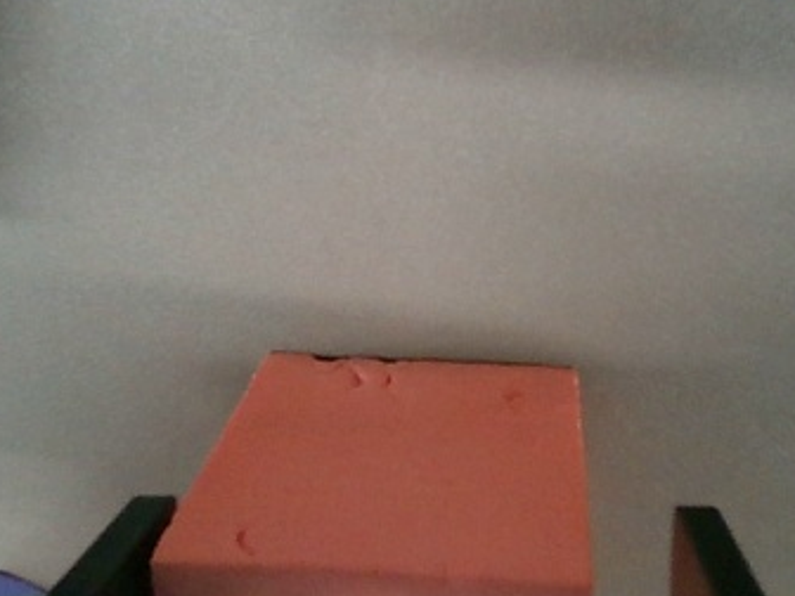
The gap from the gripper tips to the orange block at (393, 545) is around 3.6 centimeters.
